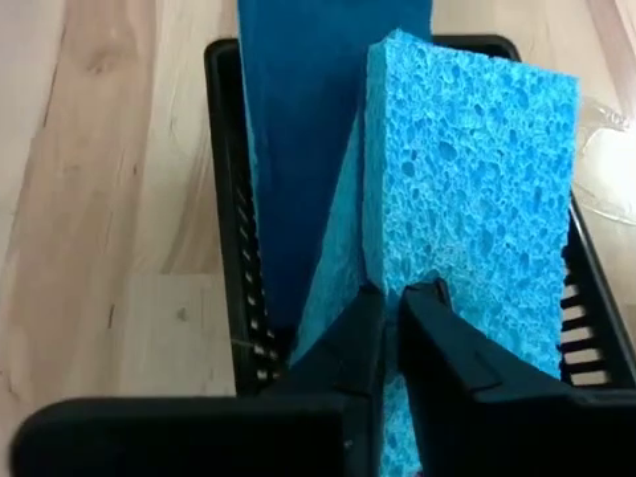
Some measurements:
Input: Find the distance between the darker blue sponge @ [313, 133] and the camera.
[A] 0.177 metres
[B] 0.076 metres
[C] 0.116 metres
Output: [C]
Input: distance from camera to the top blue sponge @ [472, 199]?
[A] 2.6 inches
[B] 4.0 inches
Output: [B]
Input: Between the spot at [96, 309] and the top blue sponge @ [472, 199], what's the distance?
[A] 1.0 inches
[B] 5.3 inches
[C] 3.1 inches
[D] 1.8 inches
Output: [B]
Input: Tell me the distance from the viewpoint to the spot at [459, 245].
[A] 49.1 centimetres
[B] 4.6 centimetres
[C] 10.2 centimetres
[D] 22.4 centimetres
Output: [C]
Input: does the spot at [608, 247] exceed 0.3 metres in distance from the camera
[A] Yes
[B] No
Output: [B]
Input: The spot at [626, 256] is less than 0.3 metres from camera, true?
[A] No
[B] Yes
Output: [B]
